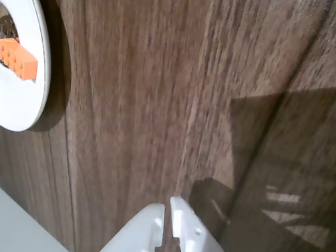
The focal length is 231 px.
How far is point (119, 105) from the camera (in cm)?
16.2
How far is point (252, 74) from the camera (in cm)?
10.5
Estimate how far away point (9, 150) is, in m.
0.311
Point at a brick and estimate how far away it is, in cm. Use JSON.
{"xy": [17, 59], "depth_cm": 18.2}
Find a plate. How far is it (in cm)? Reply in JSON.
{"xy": [11, 101], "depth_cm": 22.8}
